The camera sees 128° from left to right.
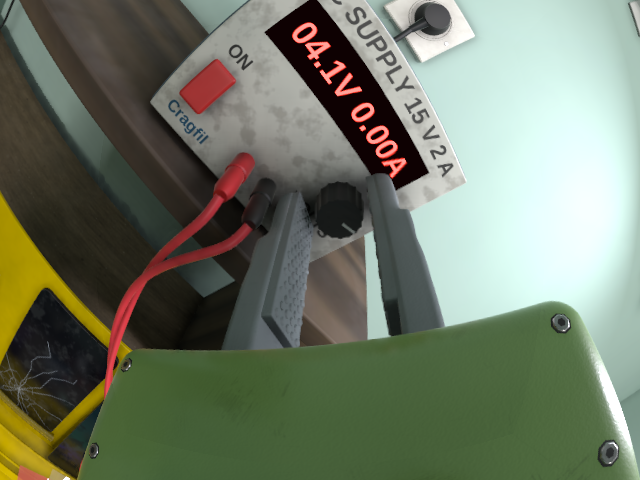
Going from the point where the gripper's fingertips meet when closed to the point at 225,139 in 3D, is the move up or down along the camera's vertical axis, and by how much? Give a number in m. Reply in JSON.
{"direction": "up", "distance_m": 0.020}

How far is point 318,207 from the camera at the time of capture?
0.12m

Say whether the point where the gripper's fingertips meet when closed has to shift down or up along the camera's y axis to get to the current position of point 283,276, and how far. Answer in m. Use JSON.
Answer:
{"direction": "down", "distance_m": 0.037}

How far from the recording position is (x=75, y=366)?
13.0cm

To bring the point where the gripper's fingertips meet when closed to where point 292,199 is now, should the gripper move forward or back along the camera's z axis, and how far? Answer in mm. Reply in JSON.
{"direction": "back", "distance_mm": 19}

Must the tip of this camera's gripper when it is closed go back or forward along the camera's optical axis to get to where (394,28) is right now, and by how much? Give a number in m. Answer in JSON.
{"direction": "forward", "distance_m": 0.074}

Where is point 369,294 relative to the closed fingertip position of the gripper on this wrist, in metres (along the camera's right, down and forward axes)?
(0.064, 0.106, 0.268)

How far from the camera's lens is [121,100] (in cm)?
9.7

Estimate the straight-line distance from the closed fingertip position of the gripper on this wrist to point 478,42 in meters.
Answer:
0.24

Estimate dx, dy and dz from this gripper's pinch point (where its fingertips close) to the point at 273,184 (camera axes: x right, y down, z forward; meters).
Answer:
(-0.031, 0.000, -0.015)

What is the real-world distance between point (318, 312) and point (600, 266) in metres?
0.53

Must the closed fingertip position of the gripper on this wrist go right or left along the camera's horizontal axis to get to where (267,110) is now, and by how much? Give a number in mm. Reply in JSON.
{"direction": "left", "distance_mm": 31}

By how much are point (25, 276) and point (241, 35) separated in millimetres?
187

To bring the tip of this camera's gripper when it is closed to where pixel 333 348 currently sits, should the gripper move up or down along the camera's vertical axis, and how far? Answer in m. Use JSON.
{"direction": "down", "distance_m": 0.045}

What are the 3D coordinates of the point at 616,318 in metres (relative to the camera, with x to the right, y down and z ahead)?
(0.721, 0.191, 0.407)

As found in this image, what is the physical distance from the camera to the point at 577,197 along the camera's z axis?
281 millimetres

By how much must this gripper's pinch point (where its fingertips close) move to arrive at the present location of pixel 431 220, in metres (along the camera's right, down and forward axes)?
(0.128, 0.002, 0.189)

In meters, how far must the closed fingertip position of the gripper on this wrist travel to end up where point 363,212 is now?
0.02

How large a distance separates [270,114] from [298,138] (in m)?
0.02

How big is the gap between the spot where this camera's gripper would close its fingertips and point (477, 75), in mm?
227
